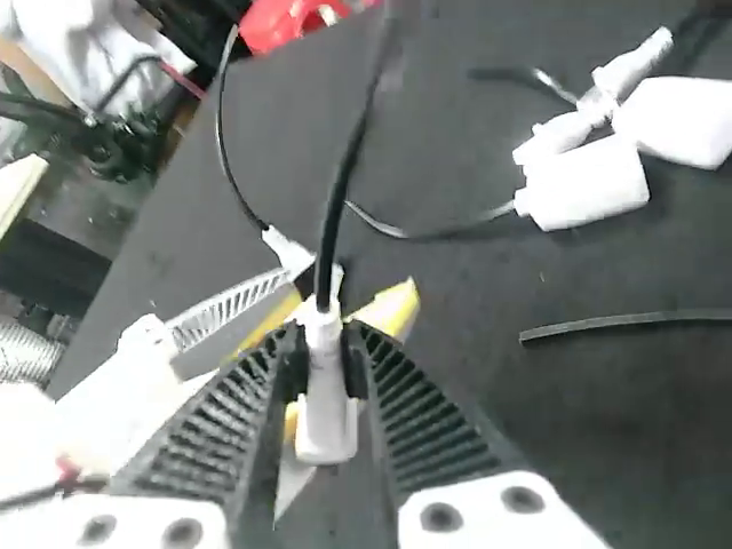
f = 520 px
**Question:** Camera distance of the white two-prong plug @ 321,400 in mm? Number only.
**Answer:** 127

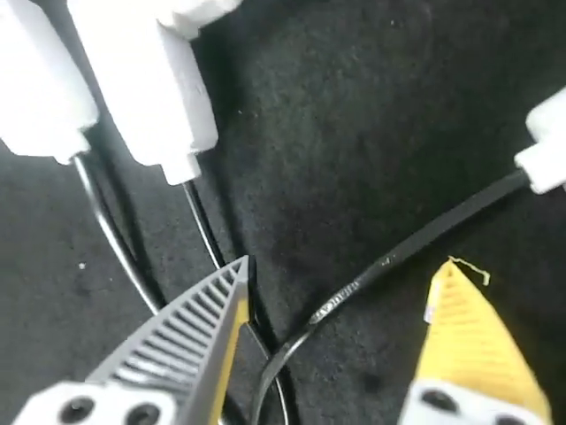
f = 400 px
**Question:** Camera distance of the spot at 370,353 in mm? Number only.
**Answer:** 128

